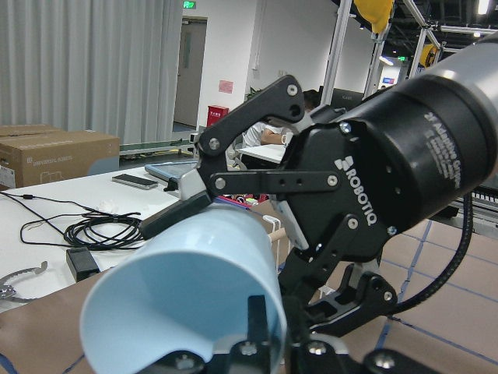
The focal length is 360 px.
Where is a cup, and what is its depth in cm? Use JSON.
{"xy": [177, 296], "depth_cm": 18.7}
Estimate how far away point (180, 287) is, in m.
0.188
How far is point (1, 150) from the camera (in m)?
2.511
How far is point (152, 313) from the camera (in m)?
0.178
